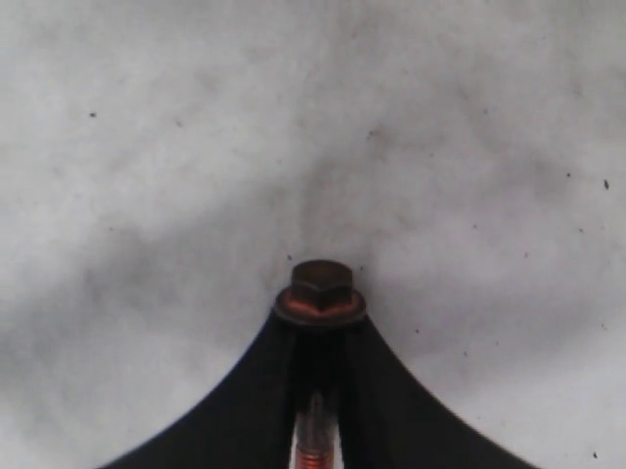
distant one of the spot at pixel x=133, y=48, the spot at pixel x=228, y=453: The spot at pixel x=133, y=48
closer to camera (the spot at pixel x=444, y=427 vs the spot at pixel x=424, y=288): The spot at pixel x=444, y=427
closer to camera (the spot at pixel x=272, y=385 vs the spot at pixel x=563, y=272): The spot at pixel x=272, y=385
